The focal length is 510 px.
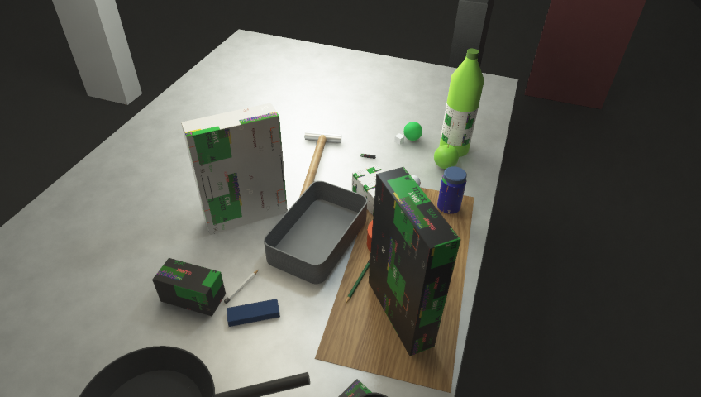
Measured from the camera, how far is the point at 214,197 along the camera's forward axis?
1170 mm

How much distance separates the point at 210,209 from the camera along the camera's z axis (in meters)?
1.188

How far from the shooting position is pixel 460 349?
102.2cm

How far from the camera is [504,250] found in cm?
208.2

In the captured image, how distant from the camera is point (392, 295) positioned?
1.012m

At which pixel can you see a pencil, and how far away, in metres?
(240, 287), 1.113 metres

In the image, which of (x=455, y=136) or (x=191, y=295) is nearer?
(x=191, y=295)

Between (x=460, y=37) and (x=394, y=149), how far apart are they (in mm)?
739

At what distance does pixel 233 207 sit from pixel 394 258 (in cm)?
45.8

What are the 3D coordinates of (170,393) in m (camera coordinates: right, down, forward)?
(-0.332, 0.359, 0.938)

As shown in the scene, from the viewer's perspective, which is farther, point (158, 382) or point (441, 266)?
point (158, 382)

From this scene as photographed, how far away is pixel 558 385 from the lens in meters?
1.652

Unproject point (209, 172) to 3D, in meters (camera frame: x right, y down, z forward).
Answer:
(-0.311, -0.057, 1.120)

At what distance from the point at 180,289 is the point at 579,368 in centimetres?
134.9

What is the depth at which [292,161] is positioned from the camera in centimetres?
145.7

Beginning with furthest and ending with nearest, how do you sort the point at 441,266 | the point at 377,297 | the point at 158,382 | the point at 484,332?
1. the point at 484,332
2. the point at 377,297
3. the point at 158,382
4. the point at 441,266

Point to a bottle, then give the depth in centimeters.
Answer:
[463,104], 137.0 centimeters

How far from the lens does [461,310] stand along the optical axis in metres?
1.092

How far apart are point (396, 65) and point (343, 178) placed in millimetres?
681

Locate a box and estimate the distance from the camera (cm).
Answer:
(410, 259), 87.7 cm

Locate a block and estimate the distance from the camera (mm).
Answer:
[253, 313], 1054 mm
